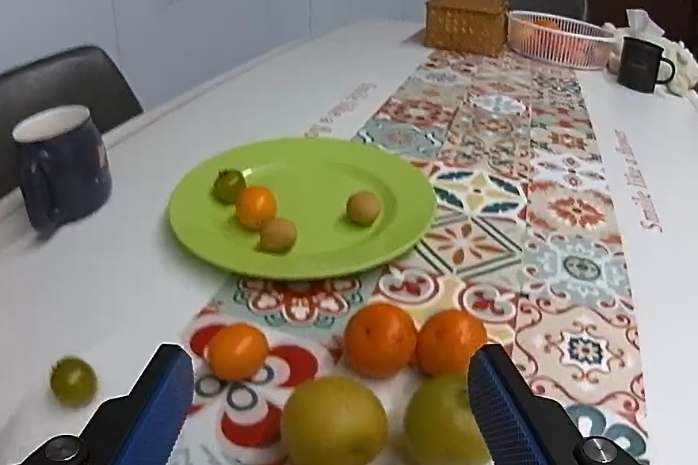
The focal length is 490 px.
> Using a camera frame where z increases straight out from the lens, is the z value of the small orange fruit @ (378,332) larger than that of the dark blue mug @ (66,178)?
no
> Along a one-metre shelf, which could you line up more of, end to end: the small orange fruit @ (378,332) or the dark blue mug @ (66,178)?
the small orange fruit
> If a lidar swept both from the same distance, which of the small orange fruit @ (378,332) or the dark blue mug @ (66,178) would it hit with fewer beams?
the small orange fruit
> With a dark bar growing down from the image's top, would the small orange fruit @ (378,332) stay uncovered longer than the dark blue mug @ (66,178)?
yes
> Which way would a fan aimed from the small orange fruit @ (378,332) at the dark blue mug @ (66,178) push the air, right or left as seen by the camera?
left
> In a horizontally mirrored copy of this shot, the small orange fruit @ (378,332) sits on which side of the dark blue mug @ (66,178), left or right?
left
